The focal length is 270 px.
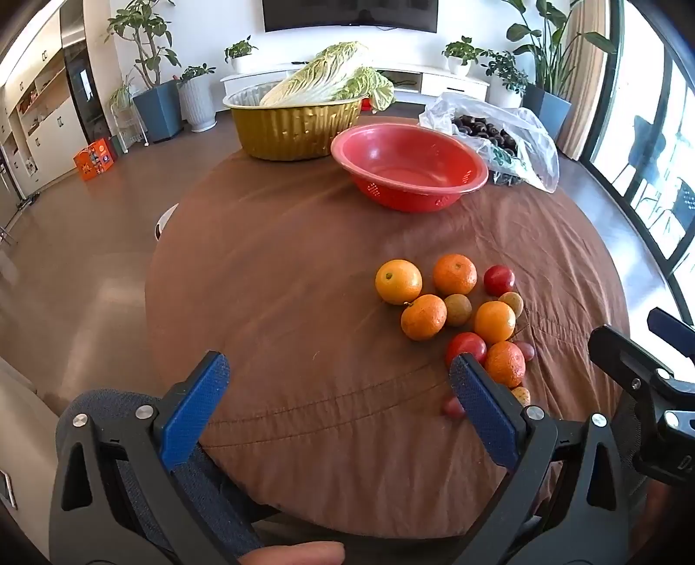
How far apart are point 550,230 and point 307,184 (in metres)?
0.35

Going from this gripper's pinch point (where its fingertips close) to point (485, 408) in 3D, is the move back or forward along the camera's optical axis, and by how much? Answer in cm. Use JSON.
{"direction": "back", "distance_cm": 5.9}

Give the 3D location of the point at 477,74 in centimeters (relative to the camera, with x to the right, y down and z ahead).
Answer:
(112.9, -166.8, 149.6)

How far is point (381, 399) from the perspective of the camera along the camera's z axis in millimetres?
176

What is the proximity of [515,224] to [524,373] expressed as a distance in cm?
22.3

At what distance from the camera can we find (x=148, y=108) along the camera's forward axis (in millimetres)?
1504

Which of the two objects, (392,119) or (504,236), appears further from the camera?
(392,119)

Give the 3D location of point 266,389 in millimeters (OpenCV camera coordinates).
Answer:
(-53, 81, 180)

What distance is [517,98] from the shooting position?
1.37 m

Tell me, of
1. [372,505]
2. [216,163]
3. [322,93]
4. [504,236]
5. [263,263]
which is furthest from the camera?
[216,163]

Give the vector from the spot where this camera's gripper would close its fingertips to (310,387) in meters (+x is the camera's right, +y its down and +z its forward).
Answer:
(-0.021, 0.044, 0.052)

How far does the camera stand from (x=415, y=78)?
1621 mm

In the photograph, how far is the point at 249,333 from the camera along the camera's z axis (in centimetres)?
20.9

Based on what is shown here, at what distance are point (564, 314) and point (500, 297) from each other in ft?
0.33

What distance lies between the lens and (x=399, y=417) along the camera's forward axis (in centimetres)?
16.7

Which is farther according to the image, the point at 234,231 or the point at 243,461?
the point at 234,231

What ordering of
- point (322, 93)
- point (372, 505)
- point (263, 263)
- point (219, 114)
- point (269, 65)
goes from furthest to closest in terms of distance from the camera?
point (219, 114)
point (269, 65)
point (322, 93)
point (263, 263)
point (372, 505)

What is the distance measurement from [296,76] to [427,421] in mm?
480

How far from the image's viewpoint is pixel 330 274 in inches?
9.71

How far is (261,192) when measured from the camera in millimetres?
335

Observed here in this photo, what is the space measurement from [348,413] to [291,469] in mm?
57

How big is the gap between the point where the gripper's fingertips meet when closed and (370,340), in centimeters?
8.0

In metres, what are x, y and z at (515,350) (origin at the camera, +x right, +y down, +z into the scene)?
(0.133, 0.054, 0.166)

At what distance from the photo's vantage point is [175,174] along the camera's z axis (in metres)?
1.40

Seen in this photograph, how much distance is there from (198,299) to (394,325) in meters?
0.18

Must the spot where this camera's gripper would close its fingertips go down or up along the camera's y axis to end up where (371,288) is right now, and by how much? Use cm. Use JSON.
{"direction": "up", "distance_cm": 2.7}

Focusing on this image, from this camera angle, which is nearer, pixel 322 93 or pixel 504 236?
pixel 504 236
